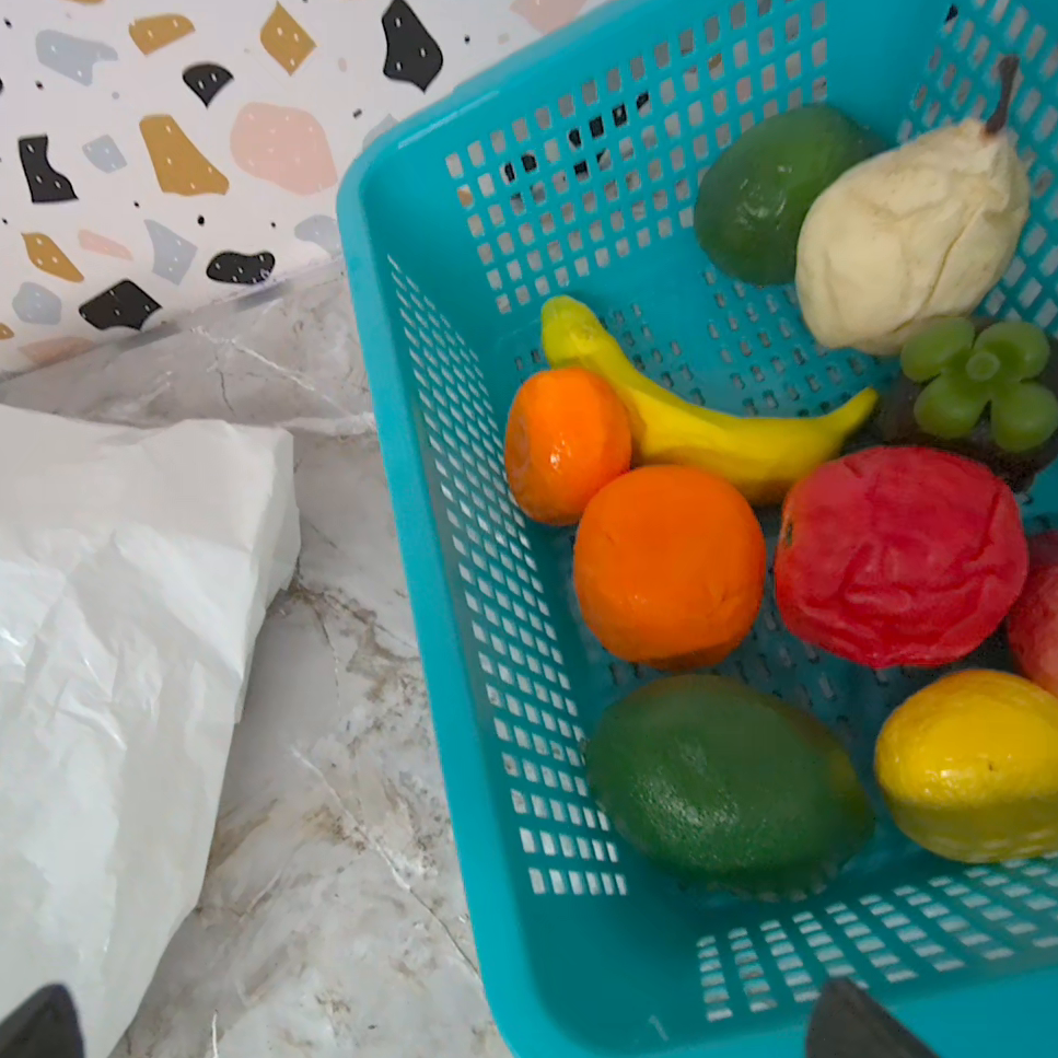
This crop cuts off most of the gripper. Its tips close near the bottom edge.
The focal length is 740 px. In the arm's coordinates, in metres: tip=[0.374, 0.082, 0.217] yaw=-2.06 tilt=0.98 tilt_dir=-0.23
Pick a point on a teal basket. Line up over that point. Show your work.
Teal basket: pixel (661, 1042)
Where the gripper would land: (591, 1004)
Error right in the picture ≈ 0.016 m
Error up in the picture ≈ -0.007 m
Picture right, in the arm's axes = (cos(yaw), sin(yaw)) = (cos(-2.06), sin(-2.06)) = (-0.470, -0.883)
Picture up, in the arm's axes = (-sin(yaw), cos(yaw)) = (0.883, -0.470)
Move = error right × picture right + error up × picture up = 0.016 × (-0.470, -0.883) + (-0.007) × (0.883, -0.470) = (-0.014, -0.011) m
Target = tip + move = (0.374, 0.082) + (-0.014, -0.011) = (0.360, 0.071) m
Length of the move = √((-0.014)² + (-0.011)²) = 0.018 m
Lined up to begin with (within 0.02 m)? 0.018 < 0.02, so yes
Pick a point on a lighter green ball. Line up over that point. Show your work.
Lighter green ball: pixel (765, 188)
Where the gripper would land: (591, 1004)
Error right in the picture ≈ 0.094 m
Error up in the picture ≈ 0.280 m
Picture right, in the arm's axes = (cos(yaw), sin(yaw)) = (cos(-2.06), sin(-2.06)) = (-0.470, -0.883)
Picture up, in the arm's axes = (-sin(yaw), cos(yaw)) = (0.883, -0.470)
Move = error right × picture right + error up × picture up = 0.094 × (-0.470, -0.883) + 0.280 × (0.883, -0.470) = (0.203, -0.215) m
Target = tip + move = (0.374, 0.082) + (0.203, -0.215) = (0.577, -0.133) m
Length of the move = √(0.203² + (-0.215)²) = 0.296 m
Lined up to begin with (within 0.02 m)? 0.296 ≥ 0.02, so no
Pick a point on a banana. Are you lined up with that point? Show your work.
Banana: pixel (705, 429)
Where the gripper would land: (591, 1004)
Error right in the picture ≈ 0.054 m
Error up in the picture ≈ 0.190 m
Picture right, in the arm's axes = (cos(yaw), sin(yaw)) = (cos(-2.06), sin(-2.06)) = (-0.470, -0.883)
Picture up, in the arm's axes = (-sin(yaw), cos(yaw)) = (0.883, -0.470)
Move = error right × picture right + error up × picture up = 0.054 × (-0.470, -0.883) + 0.190 × (0.883, -0.470) = (0.142, -0.137) m
Target = tip + move = (0.374, 0.082) + (0.142, -0.137) = (0.516, -0.055) m
Length of the move = √(0.142² + (-0.137)²) = 0.197 m
Lined up (within 0.02 m)? 0.197 ≥ 0.02, so no
